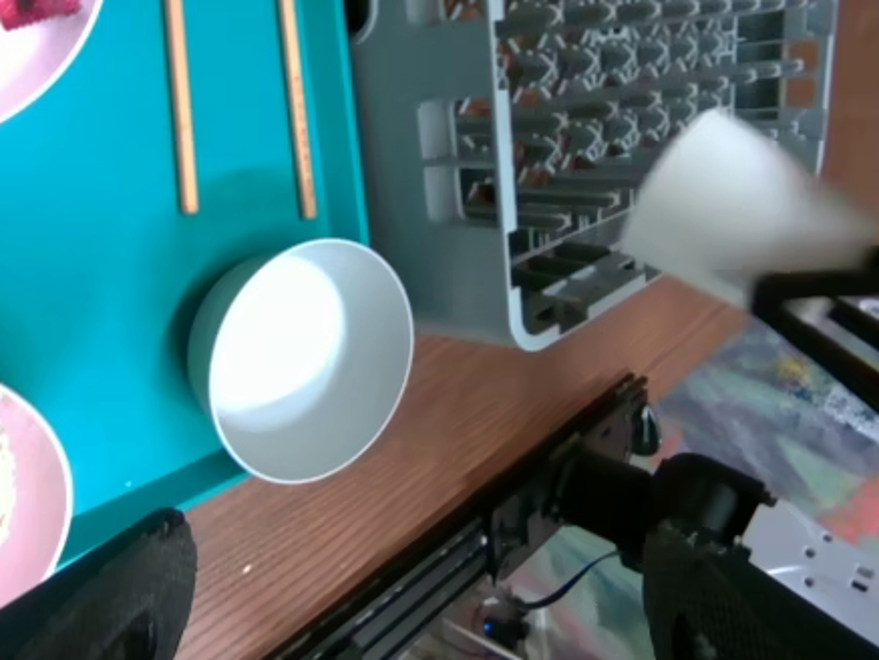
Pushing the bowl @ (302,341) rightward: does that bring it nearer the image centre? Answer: yes
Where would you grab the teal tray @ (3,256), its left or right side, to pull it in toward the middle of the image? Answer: right
